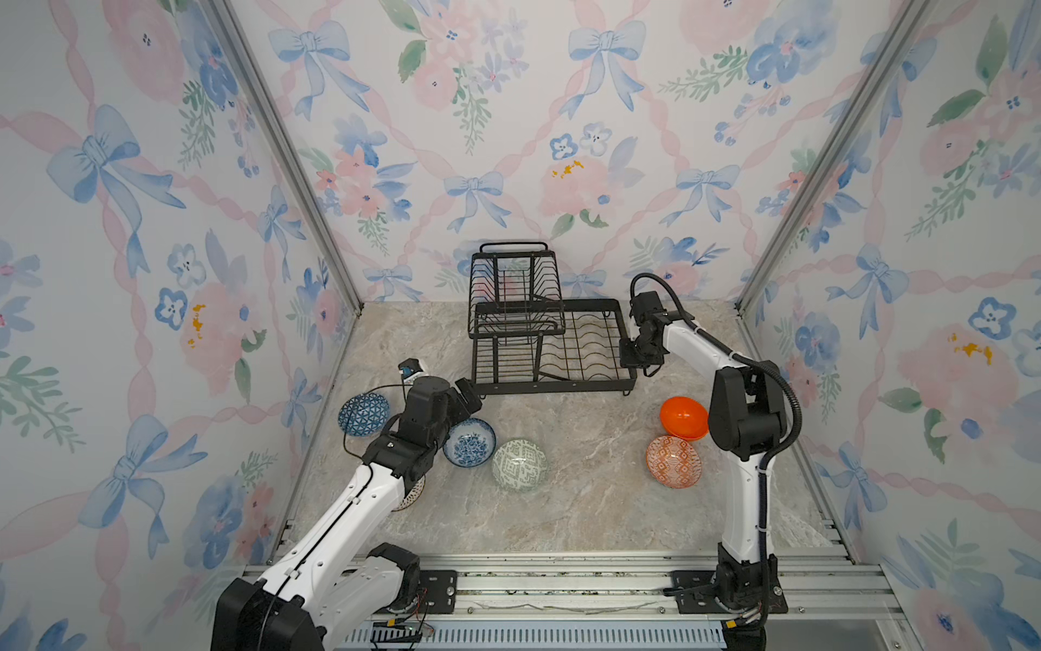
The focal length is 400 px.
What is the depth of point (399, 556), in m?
0.669
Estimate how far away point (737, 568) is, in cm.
65.4
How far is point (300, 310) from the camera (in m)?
0.979
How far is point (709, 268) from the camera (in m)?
1.153
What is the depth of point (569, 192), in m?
0.986
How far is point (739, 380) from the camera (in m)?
0.588
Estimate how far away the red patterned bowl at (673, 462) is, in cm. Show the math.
Real size ≈ 11.8 cm
Endpoints: (645, 462), (701, 462)
Size in the image = 701 - 645 = 56 px
Distance = focal length × real size / size in the image = 400 × 11.8 / 56 = 84.3 cm
